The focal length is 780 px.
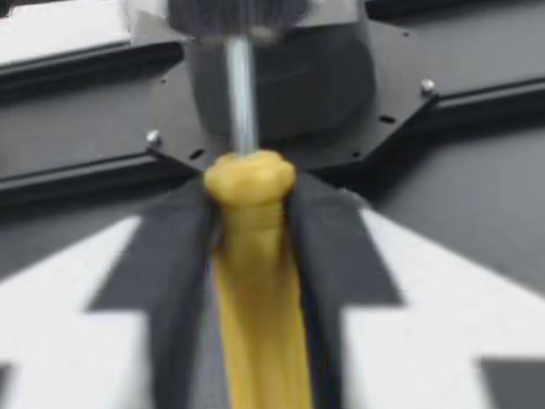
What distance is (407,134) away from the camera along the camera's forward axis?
0.530 metres

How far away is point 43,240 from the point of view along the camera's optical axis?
0.519 m

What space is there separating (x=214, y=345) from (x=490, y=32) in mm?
363

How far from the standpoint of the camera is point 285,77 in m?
0.496

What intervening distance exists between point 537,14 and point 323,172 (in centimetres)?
26.9

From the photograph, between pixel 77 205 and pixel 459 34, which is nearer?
pixel 77 205

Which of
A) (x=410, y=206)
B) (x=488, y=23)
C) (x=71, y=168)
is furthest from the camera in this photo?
(x=488, y=23)

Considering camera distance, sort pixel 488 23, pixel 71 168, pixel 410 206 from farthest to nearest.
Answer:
1. pixel 488 23
2. pixel 71 168
3. pixel 410 206

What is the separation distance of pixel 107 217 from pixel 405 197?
0.653 ft

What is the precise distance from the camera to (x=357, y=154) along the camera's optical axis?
50.1 centimetres

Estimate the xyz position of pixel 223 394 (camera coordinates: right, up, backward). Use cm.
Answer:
(-2.5, -9.7, -39.6)

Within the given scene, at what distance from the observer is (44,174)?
55.7 cm

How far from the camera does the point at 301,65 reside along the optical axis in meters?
0.491

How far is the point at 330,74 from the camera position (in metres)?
0.499

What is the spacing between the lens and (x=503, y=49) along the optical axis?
1.994 ft

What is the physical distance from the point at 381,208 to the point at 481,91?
0.419 feet

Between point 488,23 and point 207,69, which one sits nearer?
point 207,69

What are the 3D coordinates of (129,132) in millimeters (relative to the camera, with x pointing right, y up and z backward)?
(-111, 56, -604)

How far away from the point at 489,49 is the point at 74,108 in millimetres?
338

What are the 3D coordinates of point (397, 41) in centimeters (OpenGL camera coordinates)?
(9.4, 12.3, -59.1)

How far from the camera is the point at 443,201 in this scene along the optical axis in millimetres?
484

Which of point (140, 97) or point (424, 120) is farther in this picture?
point (140, 97)

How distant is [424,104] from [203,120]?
0.487 feet
